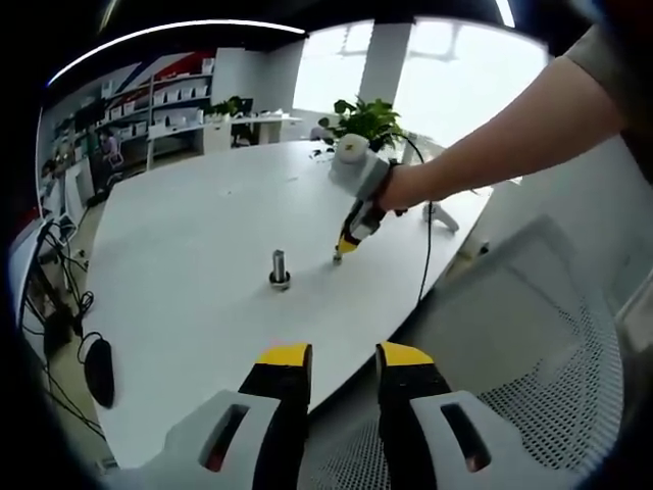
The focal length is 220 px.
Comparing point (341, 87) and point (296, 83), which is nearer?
point (341, 87)

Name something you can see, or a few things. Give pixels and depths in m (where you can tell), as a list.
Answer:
- grey mesh chair [511, 336]
- stud [278, 268]: 0.321 m
- potted plant [361, 117]: 0.907 m

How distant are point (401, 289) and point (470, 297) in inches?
5.29

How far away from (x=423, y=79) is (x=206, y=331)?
311.5cm

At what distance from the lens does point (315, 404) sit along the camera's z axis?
0.210m

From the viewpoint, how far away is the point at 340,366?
257 mm

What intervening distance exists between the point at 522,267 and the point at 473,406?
294 mm

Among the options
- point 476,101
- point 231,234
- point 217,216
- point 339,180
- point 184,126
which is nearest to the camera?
point 339,180

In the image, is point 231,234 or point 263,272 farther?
point 231,234

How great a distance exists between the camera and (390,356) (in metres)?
0.090

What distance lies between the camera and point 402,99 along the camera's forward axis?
229.8 cm

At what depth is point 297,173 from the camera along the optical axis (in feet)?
2.619

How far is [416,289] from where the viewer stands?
0.399m

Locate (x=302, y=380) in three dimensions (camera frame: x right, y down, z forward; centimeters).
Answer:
(-1.6, 5.2, 7.5)

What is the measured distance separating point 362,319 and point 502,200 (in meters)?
2.195

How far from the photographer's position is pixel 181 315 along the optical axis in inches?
10.11

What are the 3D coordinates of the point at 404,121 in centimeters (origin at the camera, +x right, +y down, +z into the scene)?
(83.7, -169.6, 243.9)

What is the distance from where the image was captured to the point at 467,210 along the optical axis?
0.839 m
